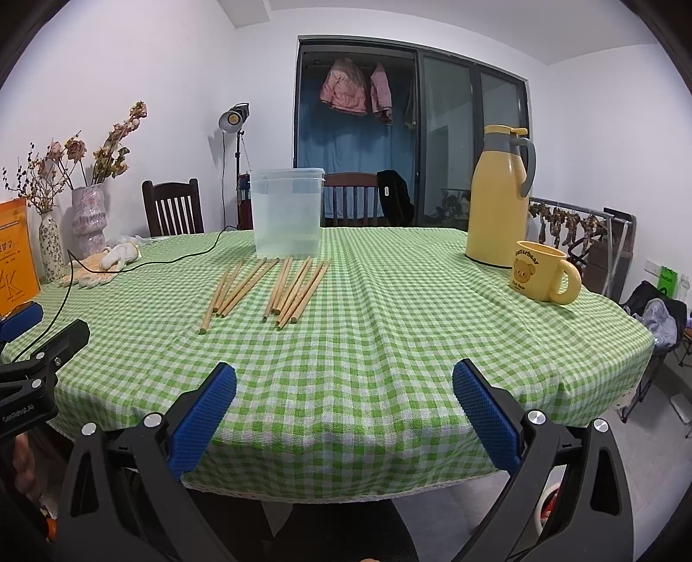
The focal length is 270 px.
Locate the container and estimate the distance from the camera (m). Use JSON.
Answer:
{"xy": [287, 211], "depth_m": 0.484}

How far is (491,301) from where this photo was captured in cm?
31.8

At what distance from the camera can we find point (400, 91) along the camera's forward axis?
2.628m

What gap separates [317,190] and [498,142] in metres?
0.398

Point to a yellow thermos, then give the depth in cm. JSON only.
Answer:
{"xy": [499, 194], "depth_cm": 45.6}

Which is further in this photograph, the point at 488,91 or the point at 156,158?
the point at 488,91

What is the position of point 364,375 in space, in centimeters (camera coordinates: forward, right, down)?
(20.1, 1.6, 7.1)

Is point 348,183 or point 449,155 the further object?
point 449,155

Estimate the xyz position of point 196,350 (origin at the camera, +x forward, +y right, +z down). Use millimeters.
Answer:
(217, -138, 61)

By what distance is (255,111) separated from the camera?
1696 millimetres

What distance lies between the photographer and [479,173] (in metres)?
0.492

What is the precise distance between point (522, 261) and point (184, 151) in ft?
5.663

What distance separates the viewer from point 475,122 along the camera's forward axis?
6.430ft

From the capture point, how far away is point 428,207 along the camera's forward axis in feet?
7.708

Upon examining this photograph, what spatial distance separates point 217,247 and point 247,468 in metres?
0.596

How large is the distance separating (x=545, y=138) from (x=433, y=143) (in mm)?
1384

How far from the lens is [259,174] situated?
452mm

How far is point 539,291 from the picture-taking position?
0.326m

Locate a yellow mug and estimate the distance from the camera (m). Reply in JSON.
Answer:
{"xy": [542, 276], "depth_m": 0.318}
